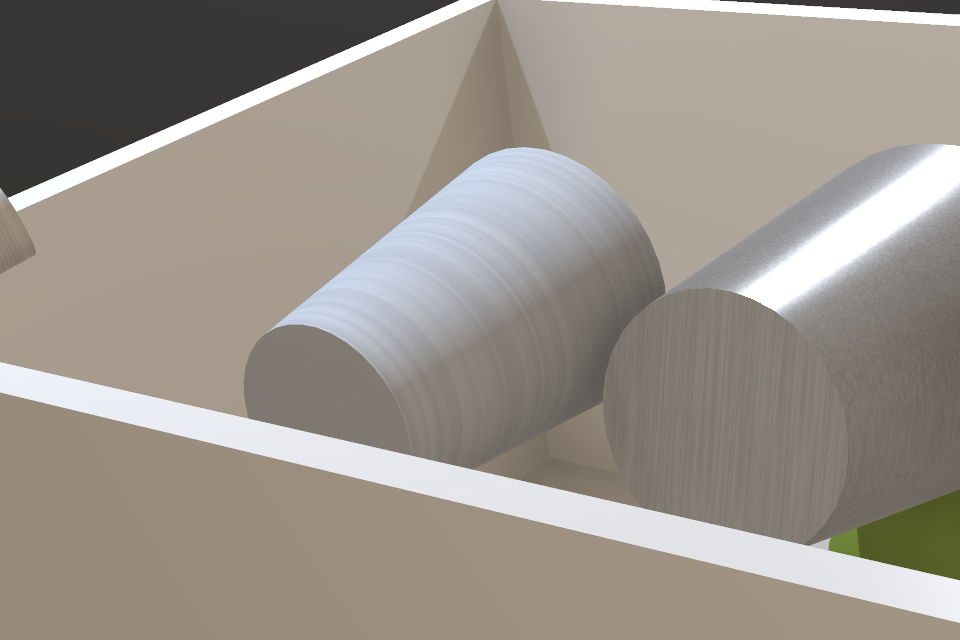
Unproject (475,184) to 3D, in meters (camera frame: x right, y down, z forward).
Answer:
(-0.001, -0.031, 0.471)

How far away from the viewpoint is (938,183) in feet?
1.593

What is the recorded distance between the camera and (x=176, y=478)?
392mm

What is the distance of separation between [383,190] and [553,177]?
6.95 inches

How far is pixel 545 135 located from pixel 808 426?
0.272 metres

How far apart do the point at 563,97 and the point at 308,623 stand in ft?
1.051

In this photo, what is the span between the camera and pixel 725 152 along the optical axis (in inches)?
25.31

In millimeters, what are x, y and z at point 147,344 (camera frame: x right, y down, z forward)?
(-91, 7, 567)

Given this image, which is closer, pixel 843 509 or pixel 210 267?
pixel 843 509

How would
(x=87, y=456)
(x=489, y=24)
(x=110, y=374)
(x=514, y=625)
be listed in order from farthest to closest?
1. (x=489, y=24)
2. (x=110, y=374)
3. (x=87, y=456)
4. (x=514, y=625)

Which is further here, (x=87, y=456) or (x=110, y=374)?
(x=110, y=374)

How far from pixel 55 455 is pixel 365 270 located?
0.253 ft

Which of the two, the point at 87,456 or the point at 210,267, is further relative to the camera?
the point at 210,267

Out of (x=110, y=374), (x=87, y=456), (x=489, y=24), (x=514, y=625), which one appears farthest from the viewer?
(x=489, y=24)

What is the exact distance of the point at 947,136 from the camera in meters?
0.595

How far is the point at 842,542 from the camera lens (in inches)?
21.50

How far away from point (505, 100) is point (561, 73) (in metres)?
0.025

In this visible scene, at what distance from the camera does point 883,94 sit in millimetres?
603

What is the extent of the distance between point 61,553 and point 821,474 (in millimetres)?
157

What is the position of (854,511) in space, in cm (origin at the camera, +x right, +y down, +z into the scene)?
(7.9, 4.0, 43.8)

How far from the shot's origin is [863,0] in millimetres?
1071

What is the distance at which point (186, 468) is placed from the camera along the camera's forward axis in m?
0.389

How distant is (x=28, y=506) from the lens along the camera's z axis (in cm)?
42.5
